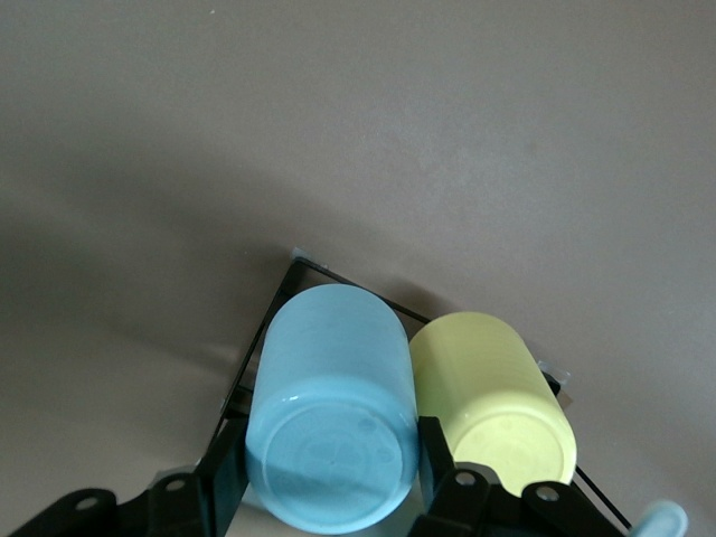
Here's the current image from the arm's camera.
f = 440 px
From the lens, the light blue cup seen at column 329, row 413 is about 13.5 cm away.
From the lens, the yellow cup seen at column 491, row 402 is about 18.2 cm away.
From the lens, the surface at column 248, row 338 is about 31.7 cm away.
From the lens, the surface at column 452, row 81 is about 28.9 cm away.
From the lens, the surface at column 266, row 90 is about 28.0 cm away.
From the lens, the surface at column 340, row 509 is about 14.0 cm away.
